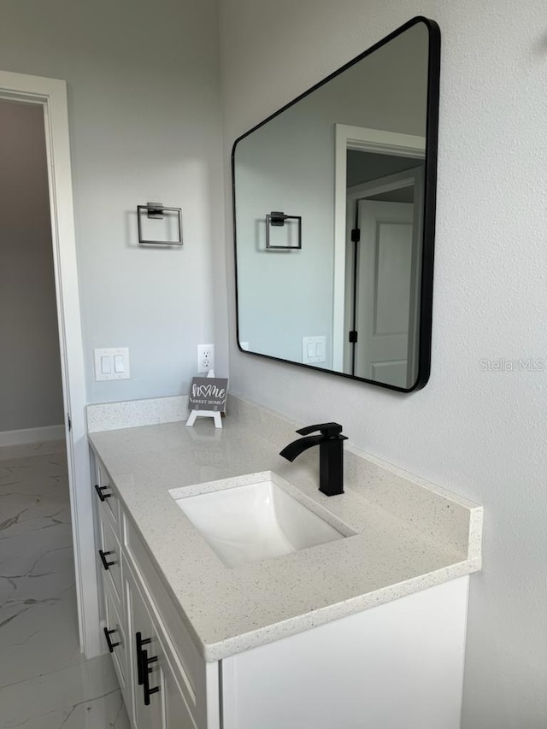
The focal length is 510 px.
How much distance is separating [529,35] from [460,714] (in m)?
1.28

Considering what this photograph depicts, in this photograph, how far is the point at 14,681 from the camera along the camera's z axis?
1.88 meters

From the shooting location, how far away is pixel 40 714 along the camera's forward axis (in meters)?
1.75

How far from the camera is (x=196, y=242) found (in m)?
2.02

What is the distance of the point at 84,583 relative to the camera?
2.00 metres

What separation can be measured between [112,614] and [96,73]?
1.91m

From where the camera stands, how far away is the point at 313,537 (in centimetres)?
124

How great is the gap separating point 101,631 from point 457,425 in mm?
1748

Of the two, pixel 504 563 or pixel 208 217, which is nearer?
pixel 504 563

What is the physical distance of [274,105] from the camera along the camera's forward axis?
1621 mm

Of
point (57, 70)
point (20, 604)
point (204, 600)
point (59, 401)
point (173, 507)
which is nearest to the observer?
point (204, 600)

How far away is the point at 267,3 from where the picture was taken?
160cm

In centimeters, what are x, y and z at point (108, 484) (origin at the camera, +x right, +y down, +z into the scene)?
(-52, 38, 160)

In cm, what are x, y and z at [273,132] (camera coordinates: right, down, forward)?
(0, -75, 163)

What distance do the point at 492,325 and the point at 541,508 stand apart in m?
0.32

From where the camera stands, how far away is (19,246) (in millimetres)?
4488

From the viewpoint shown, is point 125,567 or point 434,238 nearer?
point 434,238

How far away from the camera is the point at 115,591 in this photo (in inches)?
64.9

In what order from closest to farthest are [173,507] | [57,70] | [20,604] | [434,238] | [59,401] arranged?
1. [434,238]
2. [173,507]
3. [57,70]
4. [20,604]
5. [59,401]

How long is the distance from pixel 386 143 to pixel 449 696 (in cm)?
119

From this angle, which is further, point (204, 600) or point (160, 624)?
point (160, 624)

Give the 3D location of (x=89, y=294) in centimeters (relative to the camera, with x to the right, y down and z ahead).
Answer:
(-68, -26, 185)

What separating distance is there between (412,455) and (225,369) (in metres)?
1.13
